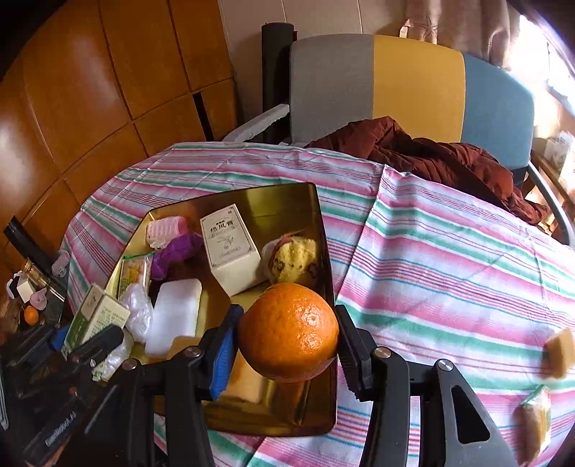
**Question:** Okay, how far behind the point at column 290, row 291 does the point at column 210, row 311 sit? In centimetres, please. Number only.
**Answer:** 14.2

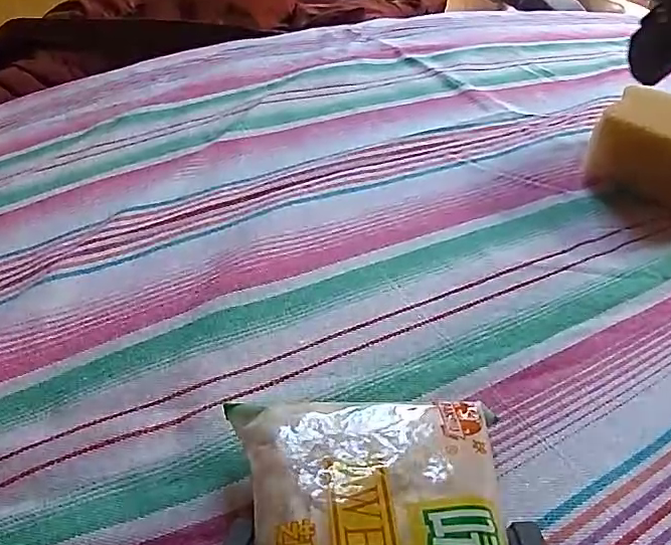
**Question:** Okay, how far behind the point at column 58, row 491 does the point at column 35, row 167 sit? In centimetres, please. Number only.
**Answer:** 14.7

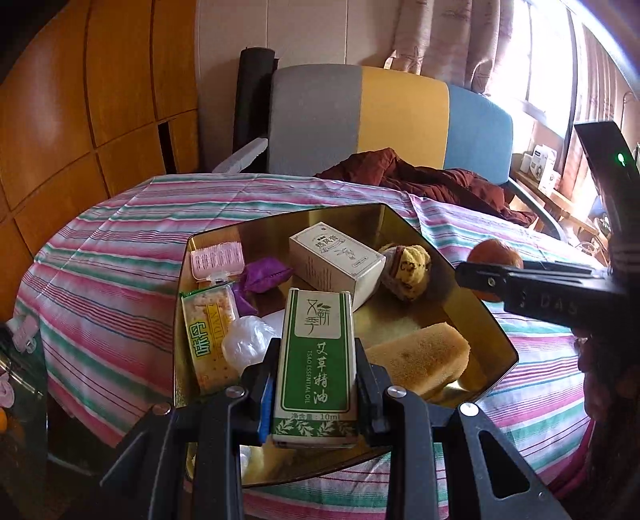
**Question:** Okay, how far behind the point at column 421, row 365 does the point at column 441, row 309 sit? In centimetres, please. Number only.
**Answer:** 11.0

